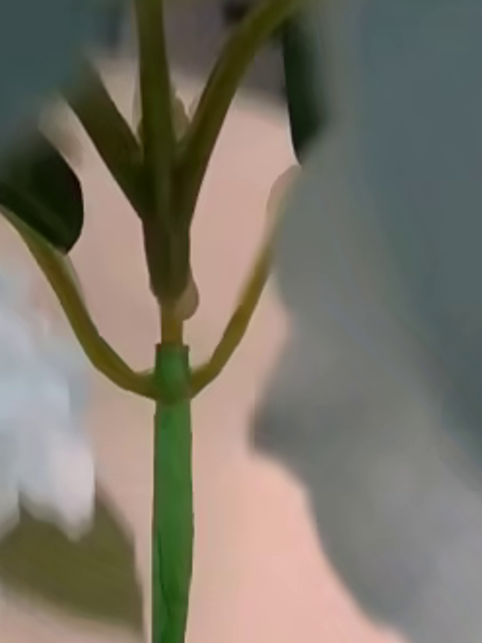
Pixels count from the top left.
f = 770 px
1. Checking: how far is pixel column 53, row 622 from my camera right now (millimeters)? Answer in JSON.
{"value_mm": 322}
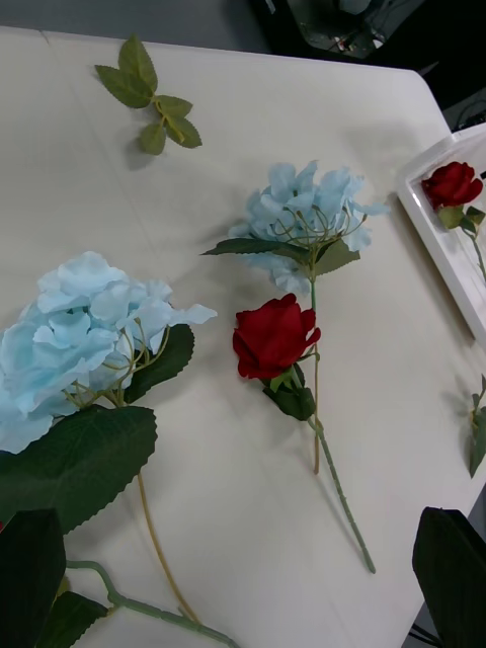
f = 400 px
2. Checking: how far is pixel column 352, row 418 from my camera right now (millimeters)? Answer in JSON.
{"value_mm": 470}
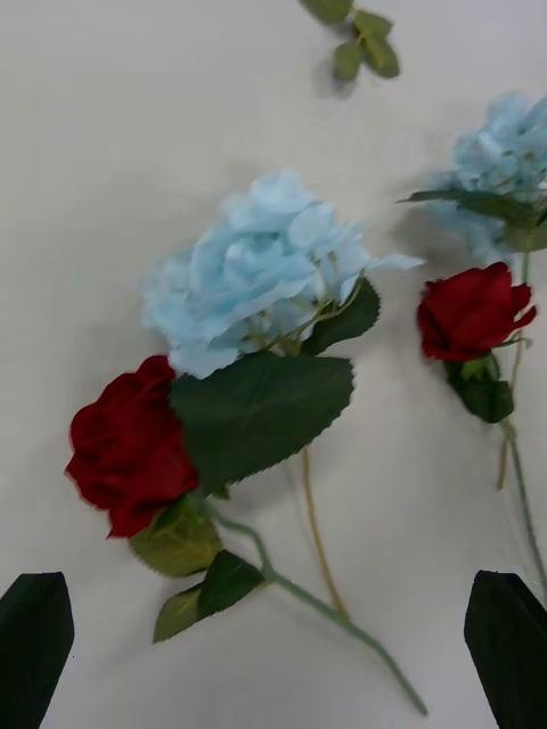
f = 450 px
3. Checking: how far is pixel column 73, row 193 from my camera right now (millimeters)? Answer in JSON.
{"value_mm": 273}
